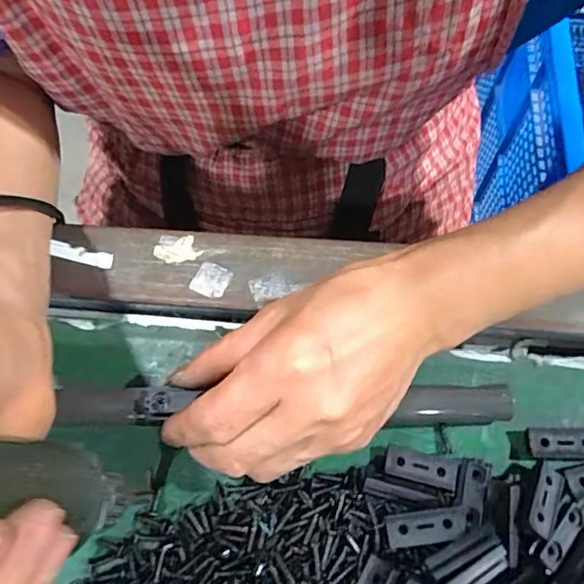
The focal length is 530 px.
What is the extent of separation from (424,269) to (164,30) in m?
0.161

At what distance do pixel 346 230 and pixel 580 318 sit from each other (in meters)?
0.191

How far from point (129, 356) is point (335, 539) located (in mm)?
143

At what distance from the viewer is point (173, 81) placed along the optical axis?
0.884 feet

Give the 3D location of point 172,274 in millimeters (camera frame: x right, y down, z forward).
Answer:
(-67, -10, 299)

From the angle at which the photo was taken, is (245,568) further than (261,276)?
No

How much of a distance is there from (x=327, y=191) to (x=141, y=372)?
19.9 cm

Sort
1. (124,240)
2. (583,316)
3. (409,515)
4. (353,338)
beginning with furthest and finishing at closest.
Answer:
1. (124,240)
2. (583,316)
3. (409,515)
4. (353,338)

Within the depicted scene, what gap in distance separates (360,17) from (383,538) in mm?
237

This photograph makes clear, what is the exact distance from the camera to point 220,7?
23.4 centimetres

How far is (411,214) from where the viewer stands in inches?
18.23

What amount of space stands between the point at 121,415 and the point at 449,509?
17.0 cm

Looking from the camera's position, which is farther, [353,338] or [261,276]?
[261,276]

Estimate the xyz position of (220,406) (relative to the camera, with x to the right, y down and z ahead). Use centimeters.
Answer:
(-2.8, 4.5, 20.9)

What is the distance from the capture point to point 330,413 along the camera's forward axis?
206mm

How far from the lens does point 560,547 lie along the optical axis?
0.772 ft

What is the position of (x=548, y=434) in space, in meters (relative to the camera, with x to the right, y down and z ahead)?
(0.127, 0.071, 0.261)

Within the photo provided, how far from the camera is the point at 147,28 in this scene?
0.789 ft

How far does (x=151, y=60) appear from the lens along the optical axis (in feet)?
0.839

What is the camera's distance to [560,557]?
0.768 ft

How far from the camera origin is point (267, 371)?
20.3 cm

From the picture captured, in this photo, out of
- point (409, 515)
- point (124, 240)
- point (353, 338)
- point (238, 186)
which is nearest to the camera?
point (353, 338)

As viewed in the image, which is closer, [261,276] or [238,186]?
[261,276]
